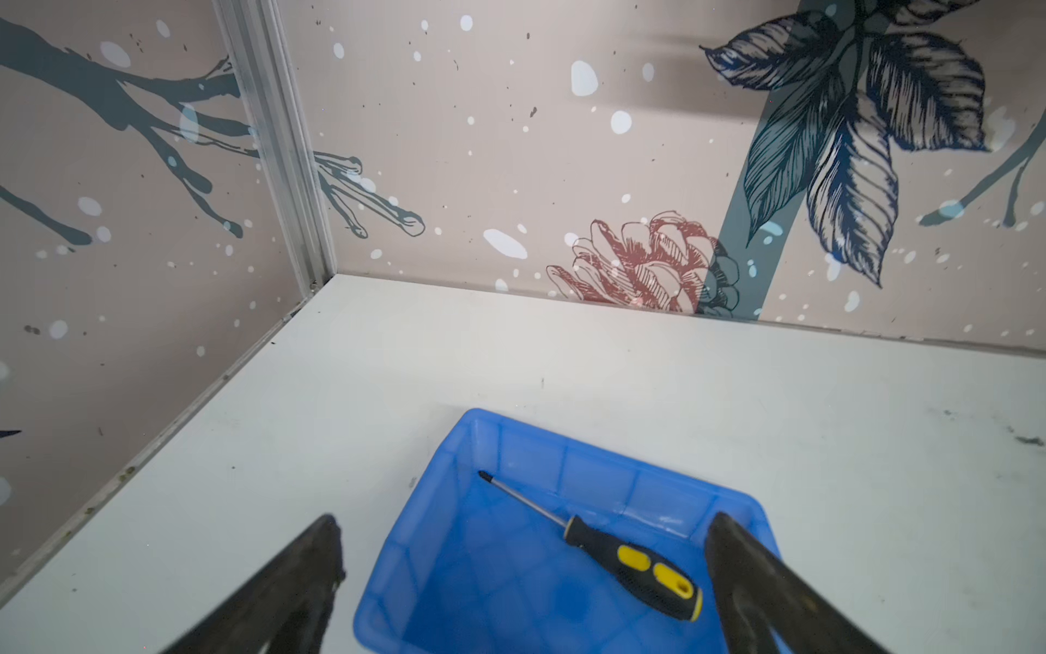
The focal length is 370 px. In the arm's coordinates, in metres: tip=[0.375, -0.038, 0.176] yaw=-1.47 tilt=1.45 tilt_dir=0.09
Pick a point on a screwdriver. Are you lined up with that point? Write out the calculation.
Screwdriver: at (651, 577)
Spot straight below the gripper: below the image
Offset right in the image ≈ 0.090 m
Offset up in the image ≈ 0.050 m
Image right, in the arm's axes = (cos(yaw), sin(yaw)) = (cos(-1.47), sin(-1.47)) = (0.101, -0.995)
Image up, in the arm's axes = (-sin(yaw), cos(yaw)) = (0.995, 0.101)
Move = offset right * image right + offset up * image up = 0.090 * (0.101, -0.995) + 0.050 * (0.995, 0.101) = (0.059, -0.084) m
Goal = tip + move = (0.375, -0.038) + (0.059, -0.084) = (0.434, -0.122) m
Length of the move = sqrt(0.059^2 + (-0.084)^2) = 0.103 m
Lined up (within 0.02 m)? 0.103 >= 0.02, so no
